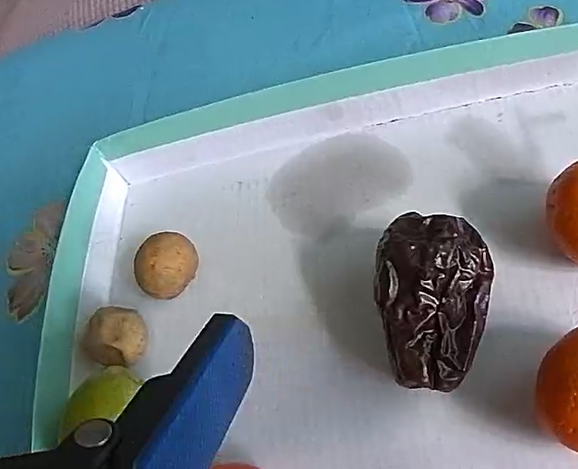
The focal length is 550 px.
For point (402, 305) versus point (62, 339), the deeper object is point (62, 339).
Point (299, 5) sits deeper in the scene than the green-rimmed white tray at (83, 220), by 67 mm.
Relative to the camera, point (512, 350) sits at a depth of 161 mm.
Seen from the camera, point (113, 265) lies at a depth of 242 mm.
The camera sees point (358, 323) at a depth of 186 mm.
